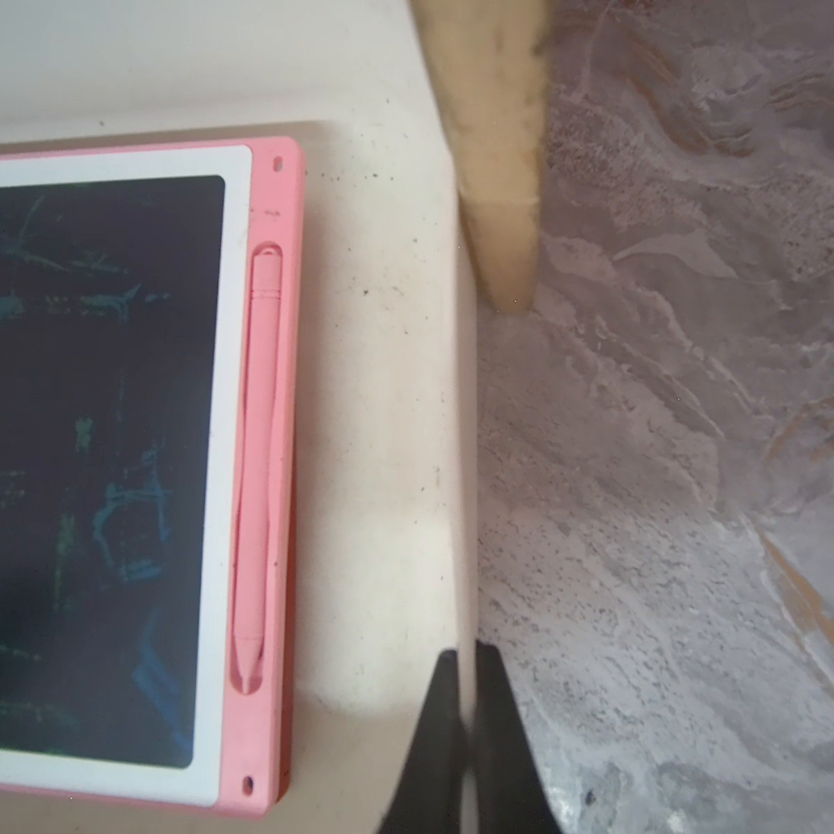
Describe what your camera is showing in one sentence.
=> A drawing tablet with a stylus in its side slot lies on a pale, speckled surface, with a marbled grey-brown floor to the right and a dark gripper tip at the bottom.
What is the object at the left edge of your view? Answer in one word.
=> Tablet
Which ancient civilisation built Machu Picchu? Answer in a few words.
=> The Inca
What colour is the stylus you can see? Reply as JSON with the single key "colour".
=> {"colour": "pink"}
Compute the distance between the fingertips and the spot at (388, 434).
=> ~79 mm
